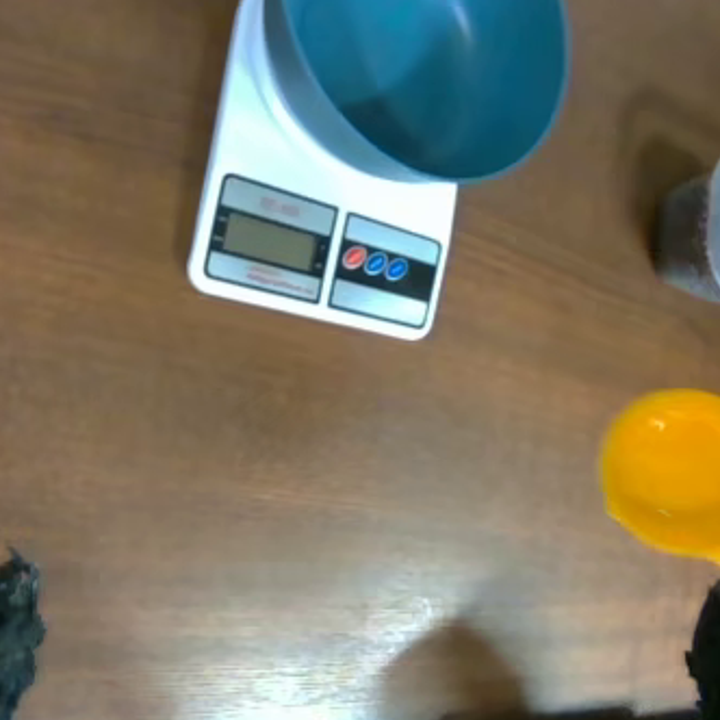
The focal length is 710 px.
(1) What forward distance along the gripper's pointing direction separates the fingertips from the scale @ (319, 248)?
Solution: 12.3in
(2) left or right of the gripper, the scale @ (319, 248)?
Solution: left
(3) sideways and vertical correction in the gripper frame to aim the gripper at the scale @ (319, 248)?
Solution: 1.3in left, 1.7in down
